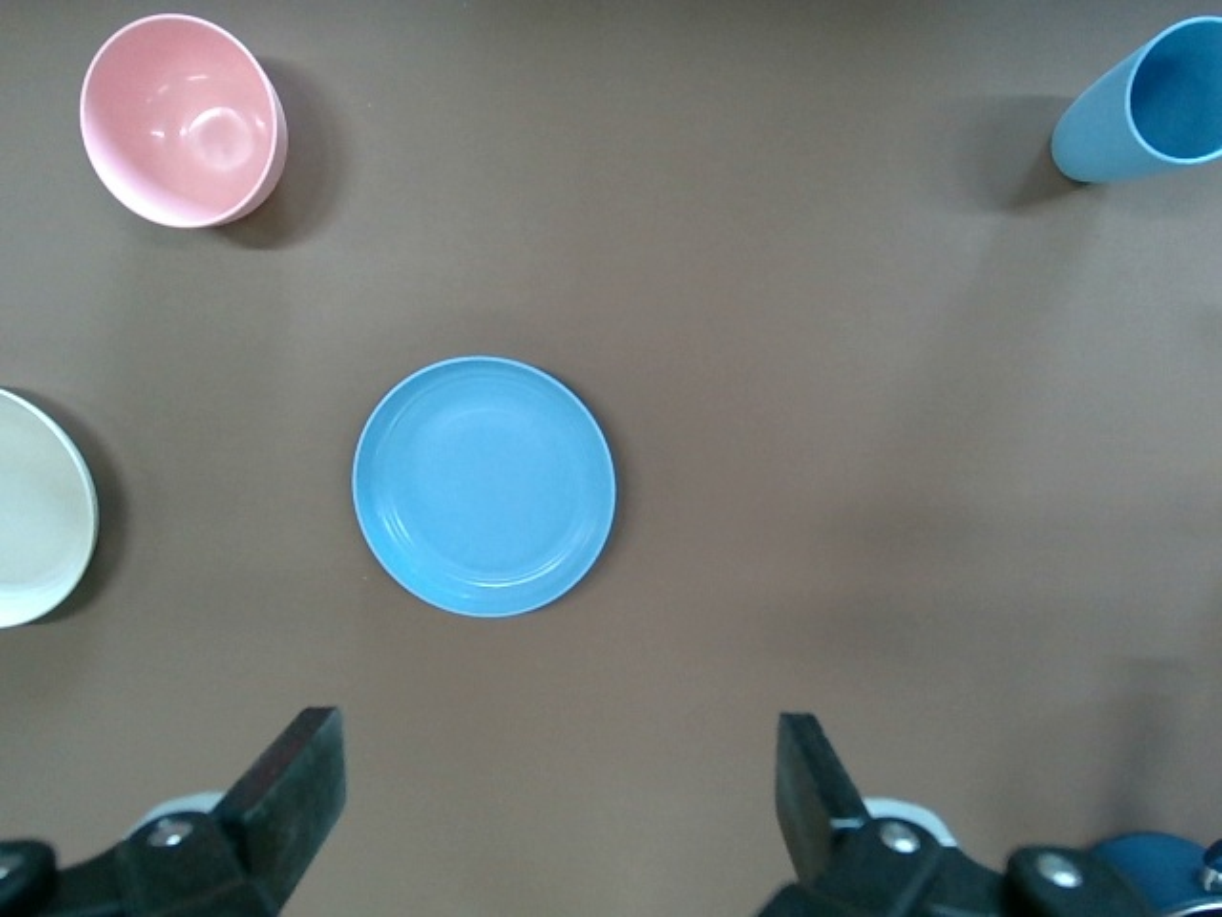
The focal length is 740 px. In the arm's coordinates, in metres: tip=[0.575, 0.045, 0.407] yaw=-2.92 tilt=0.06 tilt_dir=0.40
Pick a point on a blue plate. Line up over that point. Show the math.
Blue plate: at (482, 469)
Going straight down, the gripper lands at: (626, 472)
Gap right in the image ~ -0.111 m
Gap up in the image ~ 0.002 m
Image right, in the arm's axes = (cos(yaw), sin(yaw)) = (cos(-2.92), sin(-2.92)) = (-0.976, -0.220)
Image up, in the arm's axes = (-sin(yaw), cos(yaw)) = (0.220, -0.976)
Move = gap right * image right + gap up * image up = -0.111 * (-0.976, -0.220) + 0.002 * (0.220, -0.976) = (0.109, 0.022) m
Goal = tip + move = (0.575, 0.045) + (0.109, 0.022) = (0.684, 0.067) m
Length of the move = sqrt(0.109**2 + 0.022**2) = 0.111 m
Lined up before moving (within 0.02 m)? 0.111 >= 0.02, so no
